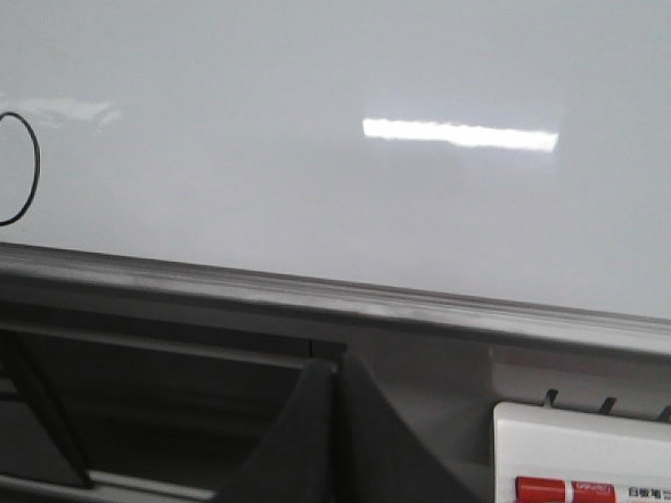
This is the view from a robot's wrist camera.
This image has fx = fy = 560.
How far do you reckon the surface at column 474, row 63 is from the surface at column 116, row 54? 7.7 inches
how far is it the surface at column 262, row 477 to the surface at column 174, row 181 10.7 inches
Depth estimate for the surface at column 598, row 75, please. 10.6 inches
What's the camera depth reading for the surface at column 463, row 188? 11.6 inches
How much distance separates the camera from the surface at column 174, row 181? 12.7 inches
